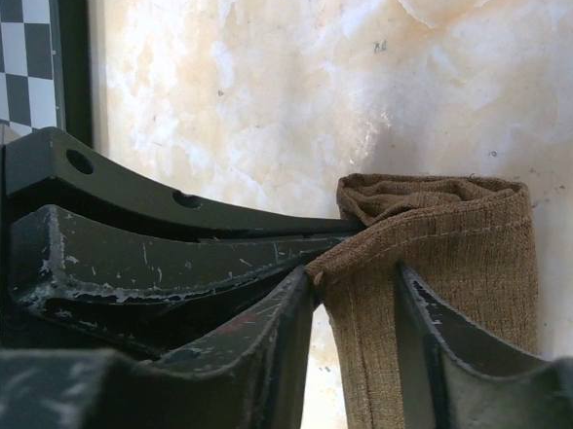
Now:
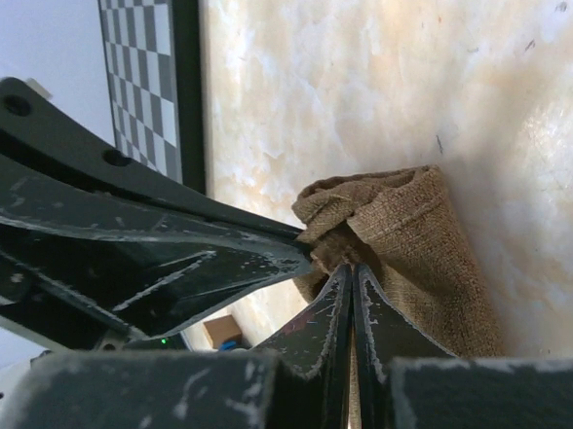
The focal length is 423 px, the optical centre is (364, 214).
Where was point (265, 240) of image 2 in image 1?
moved
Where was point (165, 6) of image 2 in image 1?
[49, 81]
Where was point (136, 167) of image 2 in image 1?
moved
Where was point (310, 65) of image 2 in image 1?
[253, 163]
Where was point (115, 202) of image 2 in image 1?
moved
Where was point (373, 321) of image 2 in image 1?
on the gripper
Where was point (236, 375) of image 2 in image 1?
on the gripper
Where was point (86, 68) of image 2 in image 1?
out of view
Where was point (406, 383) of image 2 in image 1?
on the gripper
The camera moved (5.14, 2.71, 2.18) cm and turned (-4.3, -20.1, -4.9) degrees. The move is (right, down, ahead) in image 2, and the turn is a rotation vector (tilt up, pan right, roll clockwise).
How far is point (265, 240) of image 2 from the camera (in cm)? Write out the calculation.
Same point in image 1: it moved, so can't triangulate
Depth by eye: about 15.2 cm
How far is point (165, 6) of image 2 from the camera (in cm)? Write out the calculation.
Same point in image 1: (49, 81)
Lens distortion: too large to triangulate
Depth by eye: about 31.0 cm
